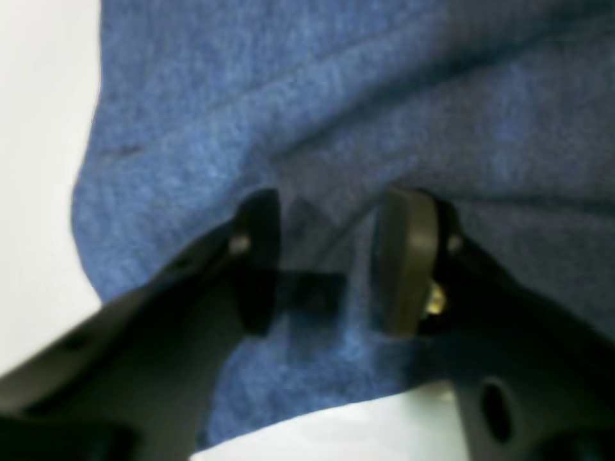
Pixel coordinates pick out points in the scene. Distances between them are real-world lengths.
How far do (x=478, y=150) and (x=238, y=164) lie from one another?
0.249 ft

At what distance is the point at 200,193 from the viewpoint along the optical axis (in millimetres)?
122

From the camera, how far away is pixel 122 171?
124 mm

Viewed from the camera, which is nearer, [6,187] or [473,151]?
[473,151]

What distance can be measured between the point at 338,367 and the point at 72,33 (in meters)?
0.14

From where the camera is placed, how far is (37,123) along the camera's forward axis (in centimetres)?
13.4

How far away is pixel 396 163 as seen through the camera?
0.351 feet

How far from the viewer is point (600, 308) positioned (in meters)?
0.10

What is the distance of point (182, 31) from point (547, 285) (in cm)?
14.1

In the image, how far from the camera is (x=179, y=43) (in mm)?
118

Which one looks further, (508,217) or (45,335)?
(45,335)

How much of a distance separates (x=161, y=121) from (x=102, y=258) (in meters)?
0.05

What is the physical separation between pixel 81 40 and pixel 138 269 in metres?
0.08

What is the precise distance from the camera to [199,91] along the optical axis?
11.6 cm

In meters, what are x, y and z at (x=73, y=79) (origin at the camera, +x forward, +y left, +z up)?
(0.128, 0.079, 0.052)

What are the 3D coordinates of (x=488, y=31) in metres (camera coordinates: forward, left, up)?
(0.098, -0.054, 0.059)

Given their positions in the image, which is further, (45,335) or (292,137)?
(45,335)

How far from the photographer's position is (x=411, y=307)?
0.275 feet

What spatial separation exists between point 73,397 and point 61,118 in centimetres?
11.2

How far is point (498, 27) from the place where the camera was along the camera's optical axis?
0.10 metres

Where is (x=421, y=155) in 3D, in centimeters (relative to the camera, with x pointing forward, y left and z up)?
(10.5, -3.6, 2.3)
